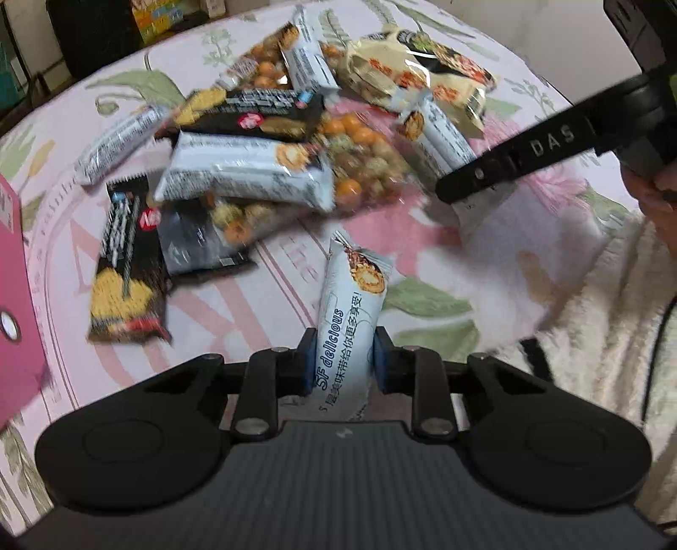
Has the spot at (138, 214) got more than 240 mm of space between it and the camera?
Nope

Judge whether the spot at (535, 296) lies more than 90 mm away from the camera.
Yep

Nearer to camera: the spot at (515, 129), or the spot at (257, 394)? Answer in a sentence.
That's the spot at (257, 394).

The spot at (542, 223) — depth? Answer in a sentence.
It's about 229 mm away.

